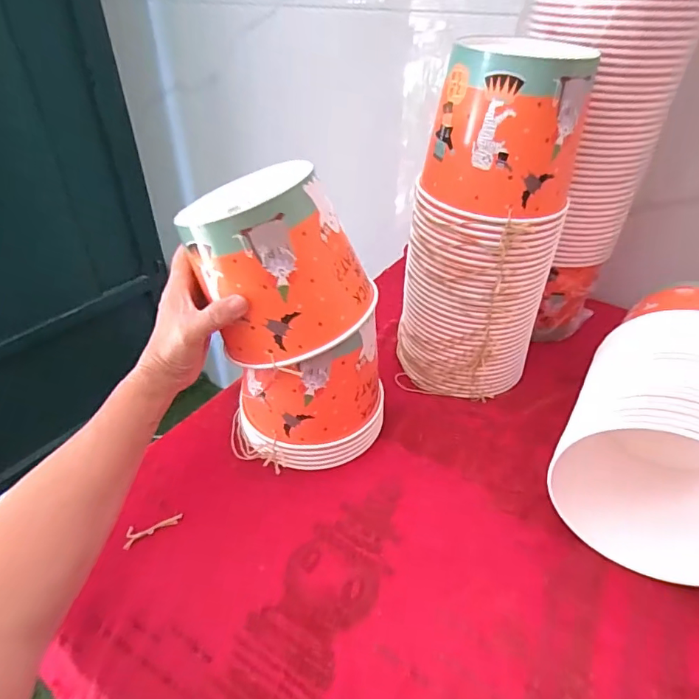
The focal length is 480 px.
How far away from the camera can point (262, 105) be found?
1.094 metres

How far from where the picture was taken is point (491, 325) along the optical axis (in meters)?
0.532

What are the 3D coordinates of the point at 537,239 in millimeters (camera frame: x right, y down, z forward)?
(188, -110, 477)

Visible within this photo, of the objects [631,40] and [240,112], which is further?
[240,112]

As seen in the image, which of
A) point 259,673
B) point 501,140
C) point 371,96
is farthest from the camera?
point 371,96

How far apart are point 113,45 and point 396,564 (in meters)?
1.466

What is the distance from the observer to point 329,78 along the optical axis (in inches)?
41.37

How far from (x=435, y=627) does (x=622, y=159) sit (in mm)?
522

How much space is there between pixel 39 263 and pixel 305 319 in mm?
1332

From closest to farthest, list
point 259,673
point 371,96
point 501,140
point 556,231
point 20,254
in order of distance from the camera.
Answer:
point 259,673
point 501,140
point 556,231
point 371,96
point 20,254

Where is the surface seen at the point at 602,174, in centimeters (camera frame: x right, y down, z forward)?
(28.9, -20.0, 54.5)

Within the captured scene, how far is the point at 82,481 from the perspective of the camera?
14.37 inches

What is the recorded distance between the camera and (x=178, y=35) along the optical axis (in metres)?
1.091

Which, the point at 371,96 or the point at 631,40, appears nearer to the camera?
the point at 631,40

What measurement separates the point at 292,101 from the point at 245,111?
0.115 m

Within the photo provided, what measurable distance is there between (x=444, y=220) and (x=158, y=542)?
0.420 meters

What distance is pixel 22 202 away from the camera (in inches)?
52.49

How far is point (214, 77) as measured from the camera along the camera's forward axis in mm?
1102

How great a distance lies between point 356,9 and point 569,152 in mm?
745

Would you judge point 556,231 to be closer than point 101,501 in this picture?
No

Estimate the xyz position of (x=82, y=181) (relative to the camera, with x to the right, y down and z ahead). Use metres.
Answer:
(-0.771, -0.484, 1.375)

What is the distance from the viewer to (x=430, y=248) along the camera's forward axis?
516 mm

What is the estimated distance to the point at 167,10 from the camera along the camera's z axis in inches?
42.53
